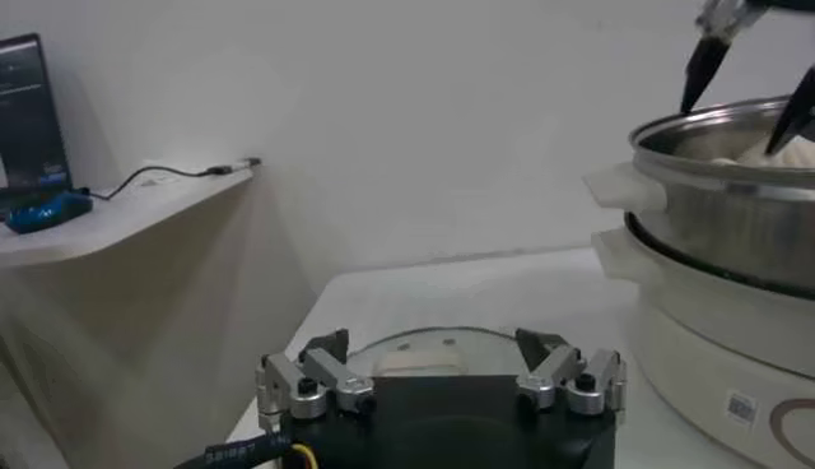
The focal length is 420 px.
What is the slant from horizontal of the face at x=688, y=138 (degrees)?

71 deg

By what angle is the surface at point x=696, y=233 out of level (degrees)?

88 deg

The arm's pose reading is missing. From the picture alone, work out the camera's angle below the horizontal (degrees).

20 deg

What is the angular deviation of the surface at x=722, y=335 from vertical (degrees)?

8 deg

